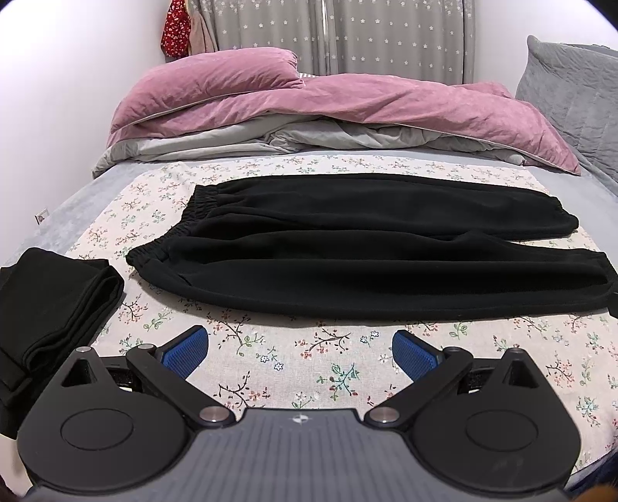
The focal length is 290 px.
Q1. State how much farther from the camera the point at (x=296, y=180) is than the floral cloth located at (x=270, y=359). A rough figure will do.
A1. 272 mm more distance.

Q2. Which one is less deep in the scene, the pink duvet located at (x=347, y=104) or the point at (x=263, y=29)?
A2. It looks like the pink duvet located at (x=347, y=104) is nearer.

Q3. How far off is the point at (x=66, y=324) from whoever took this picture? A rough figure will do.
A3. 264 mm from the camera.

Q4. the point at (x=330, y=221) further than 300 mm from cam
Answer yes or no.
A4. yes

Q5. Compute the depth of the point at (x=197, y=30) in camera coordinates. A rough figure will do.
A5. Estimated at 1597 mm.

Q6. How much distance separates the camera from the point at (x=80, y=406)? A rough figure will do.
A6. 50 mm.

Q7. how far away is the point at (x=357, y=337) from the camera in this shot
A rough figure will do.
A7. That's 291 mm.

